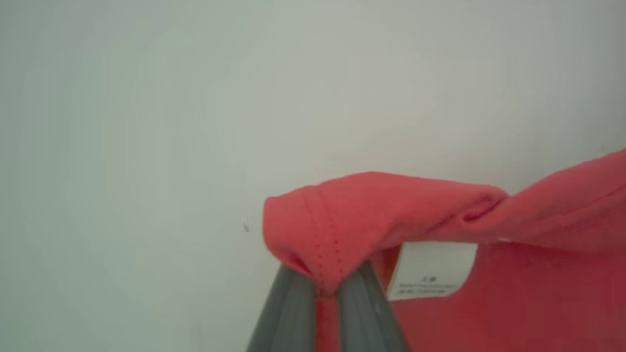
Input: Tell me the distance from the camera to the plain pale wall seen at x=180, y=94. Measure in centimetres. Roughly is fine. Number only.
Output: 23
